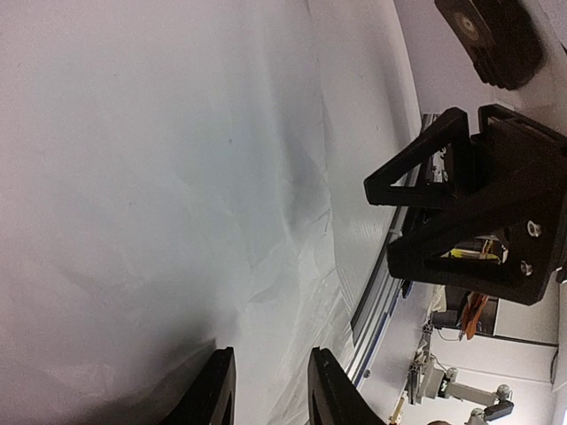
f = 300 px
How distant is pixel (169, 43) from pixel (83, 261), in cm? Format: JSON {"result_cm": 9.7}
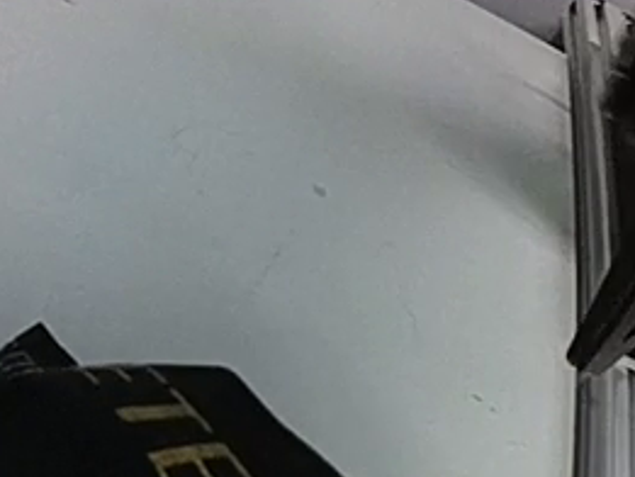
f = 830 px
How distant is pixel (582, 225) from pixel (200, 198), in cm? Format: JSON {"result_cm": 19.8}
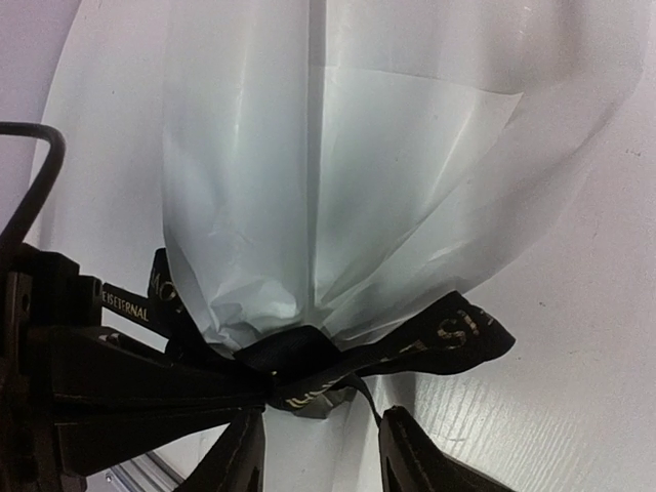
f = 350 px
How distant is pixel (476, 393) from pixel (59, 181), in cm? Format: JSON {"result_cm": 52.1}
